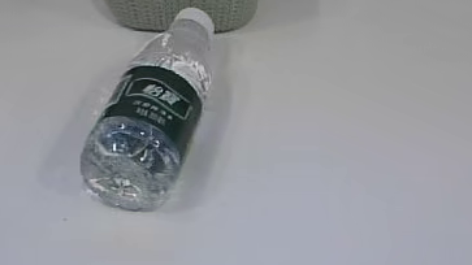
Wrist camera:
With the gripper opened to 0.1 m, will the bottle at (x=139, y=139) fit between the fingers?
yes
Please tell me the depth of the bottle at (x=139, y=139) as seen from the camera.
39.5 cm
